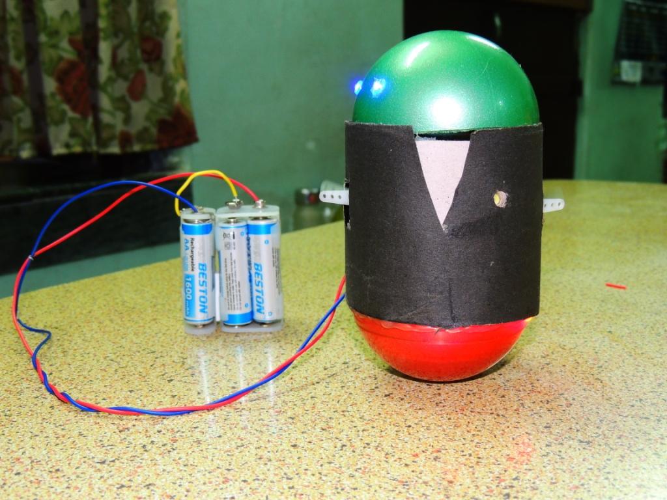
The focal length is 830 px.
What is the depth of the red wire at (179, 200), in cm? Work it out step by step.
Opposite edges: (12, 293), (344, 293)
Real size: about 14.2 cm
Size in the image = 344 - 12 = 332 px
Depth = focal length * real size / size in the image = 830 * 14.2 / 332 = 35.5 cm
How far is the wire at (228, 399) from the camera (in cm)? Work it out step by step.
Opposite edges: (12, 296), (345, 296)
Real size: about 14.2 cm
Size in the image = 345 - 12 = 333 px
Depth = focal length * real size / size in the image = 830 * 14.2 / 333 = 35.4 cm
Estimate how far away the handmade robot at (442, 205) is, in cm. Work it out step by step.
Opposite edges: (442, 31), (442, 382)
Real size: about 13.8 cm
Size in the image = 382 - 31 = 351 px
Depth = focal length * real size / size in the image = 830 * 13.8 / 351 = 32.6 cm
